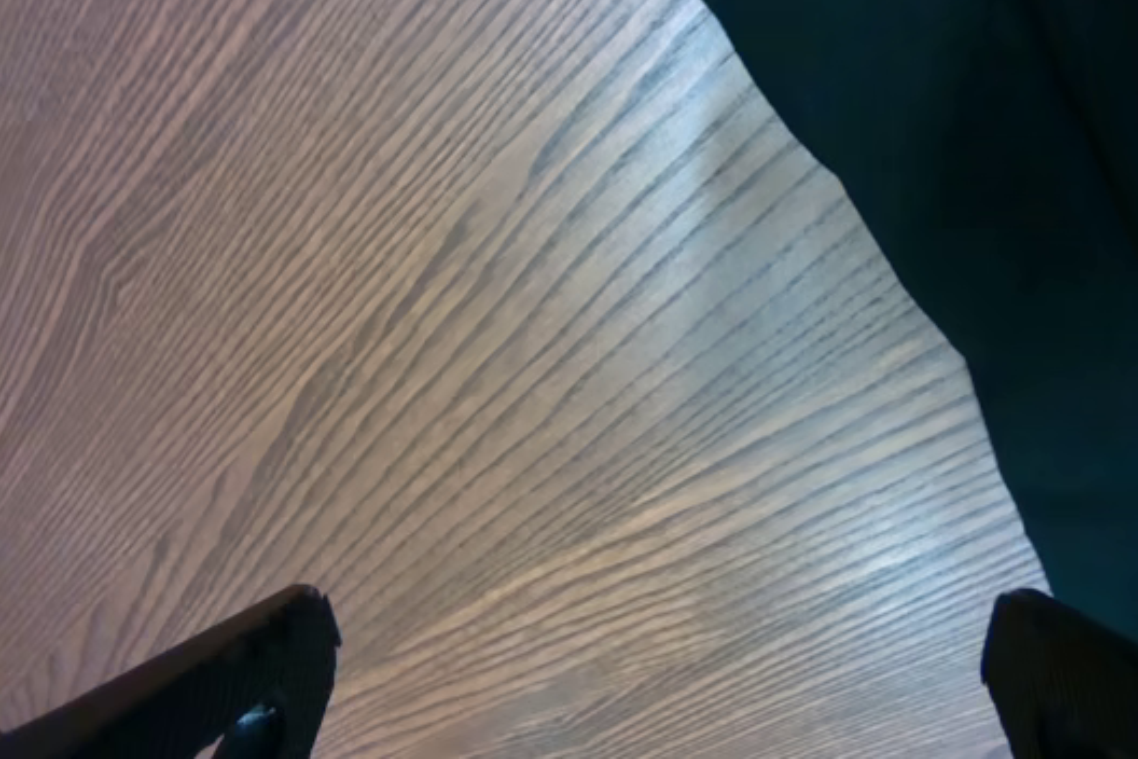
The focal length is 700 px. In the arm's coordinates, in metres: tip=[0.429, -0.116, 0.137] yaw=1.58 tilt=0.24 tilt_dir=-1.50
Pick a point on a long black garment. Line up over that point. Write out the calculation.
Long black garment: pixel (1085, 136)
Where the gripper would land: (771, 290)
Offset right in the image ~ 0.072 m
Offset up in the image ~ 0.052 m
Image right, in the arm's axes = (cos(yaw), sin(yaw)) = (cos(1.58), sin(1.58)) = (-0.009, 1.000)
Image up, in the arm's axes = (-sin(yaw), cos(yaw)) = (-1.000, -0.009)
Move = offset right * image right + offset up * image up = 0.072 * (-0.009, 1.000) + 0.052 * (-1.000, -0.009) = (-0.053, 0.072) m
Target = tip + move = (0.429, -0.116) + (-0.053, 0.072) = (0.376, -0.044) m
Length of the move = sqrt((-0.053)**2 + 0.072**2) = 0.089 m
Already lined up (within 0.02 m)? 0.089 >= 0.02, so no
